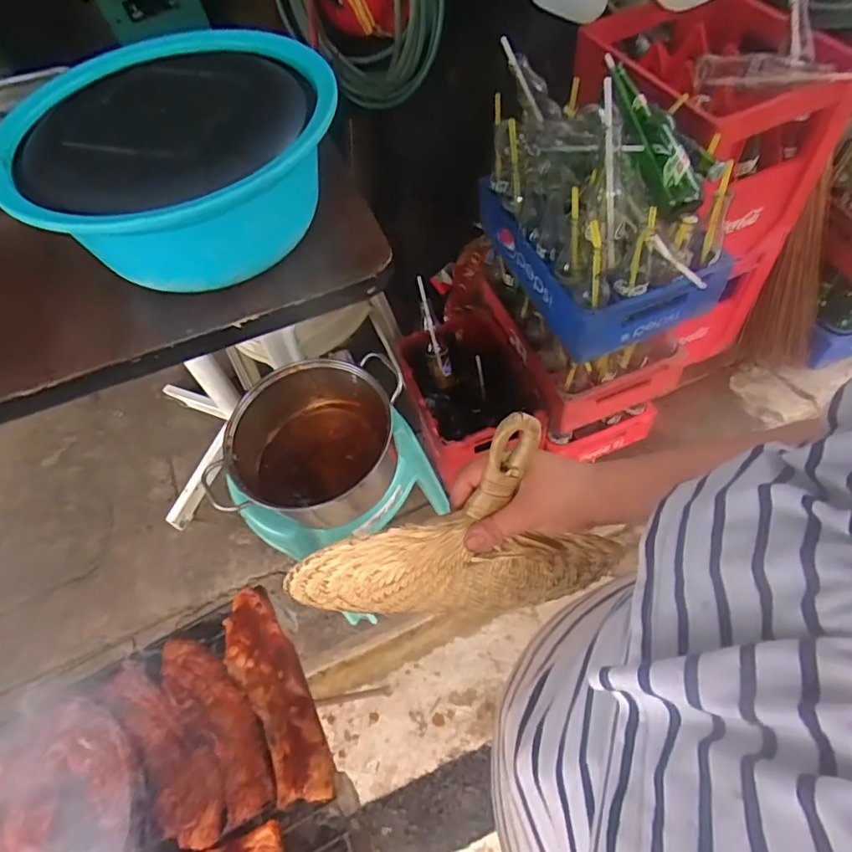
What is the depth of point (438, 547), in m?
0.510
